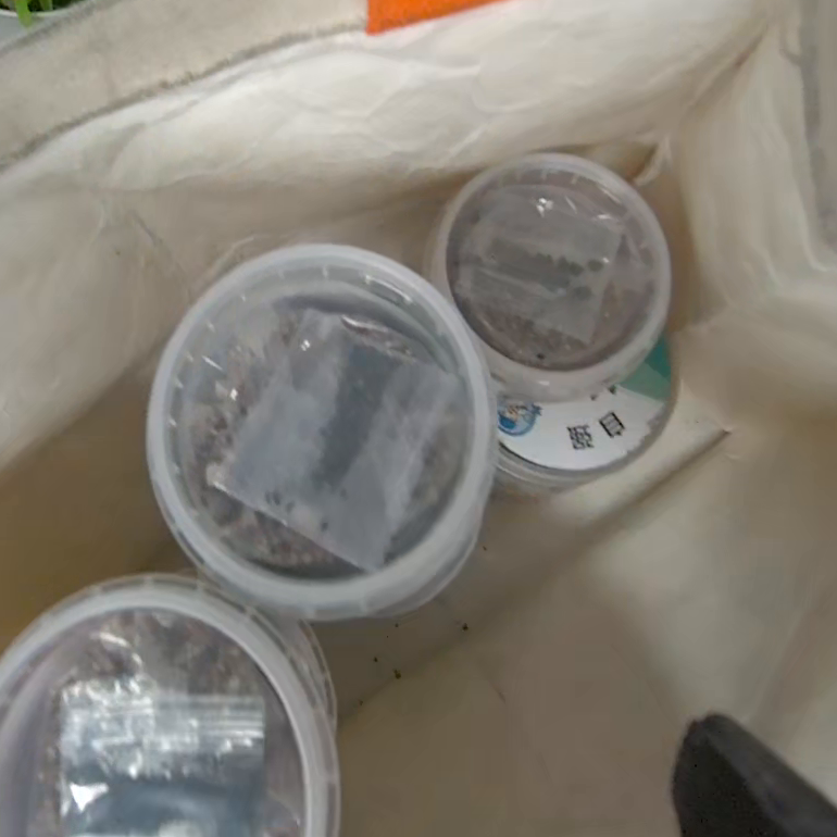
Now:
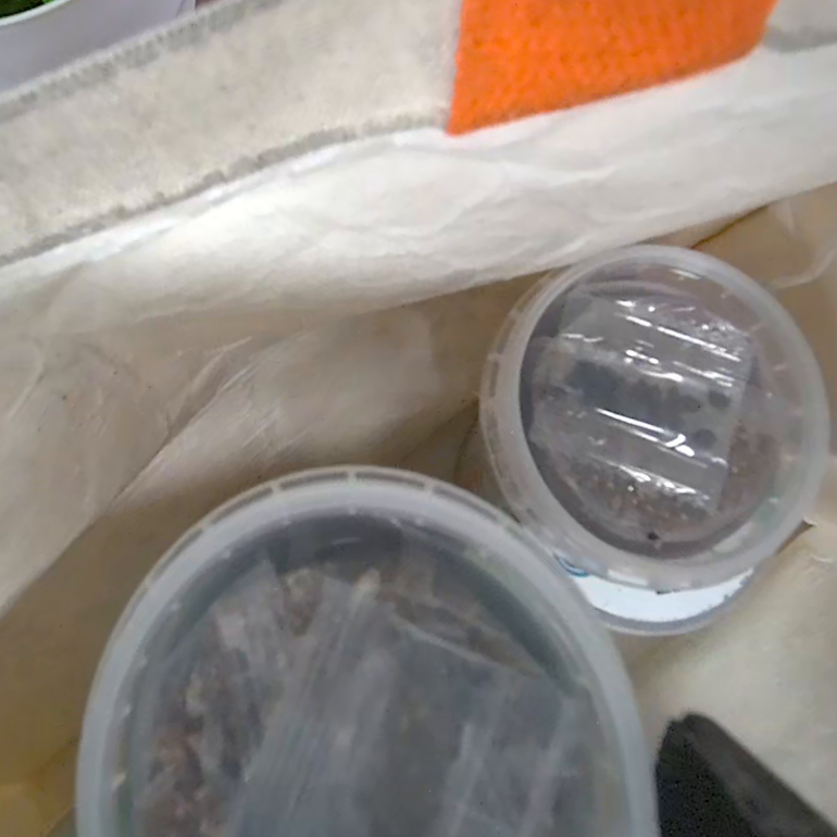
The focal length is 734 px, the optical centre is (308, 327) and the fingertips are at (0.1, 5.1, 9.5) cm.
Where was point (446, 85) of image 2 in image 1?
[362, 0]
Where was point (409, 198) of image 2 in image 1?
[351, 86]
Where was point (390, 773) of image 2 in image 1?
[338, 417]
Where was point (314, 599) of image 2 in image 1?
[297, 321]
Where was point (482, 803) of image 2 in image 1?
[393, 434]
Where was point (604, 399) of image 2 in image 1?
[513, 266]
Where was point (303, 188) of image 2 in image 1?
[280, 76]
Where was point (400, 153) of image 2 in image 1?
[341, 52]
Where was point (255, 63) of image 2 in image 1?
out of view
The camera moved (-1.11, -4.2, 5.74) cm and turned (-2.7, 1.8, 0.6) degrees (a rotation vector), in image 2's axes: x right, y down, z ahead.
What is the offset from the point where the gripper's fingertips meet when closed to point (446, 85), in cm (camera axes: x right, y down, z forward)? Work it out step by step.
In image 1: (362, 0)
Lens distortion: small, but non-square pixels can throw off triangulation
Estimated depth ≈ 9.1 cm
Right of the camera ≈ 1.7 cm
Down from the camera ≈ -2.8 cm
Offset = (right, down, depth) - fingertips = (1.7, -2.8, 9.1) - (0.1, 5.1, 9.5) = (1.6, -7.9, -0.4) cm
Between the fingers? no
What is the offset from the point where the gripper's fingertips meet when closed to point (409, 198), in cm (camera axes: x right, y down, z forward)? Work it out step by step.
In image 1: (351, 86)
Lens distortion: small, but non-square pixels can throw off triangulation
Estimated depth ≈ 11.0 cm
Right of the camera = (x - centre x) * depth / focal length = (409 - 308) * 11.0 / 734 = 1.5 cm
Down from the camera = (y - centre y) * depth / focal length = (198 - 327) * 11.0 / 734 = -1.9 cm
Offset = (right, down, depth) - fingertips = (1.5, -1.9, 11.0) - (0.1, 5.1, 9.5) = (1.4, -7.0, 1.5) cm
Between the fingers? no
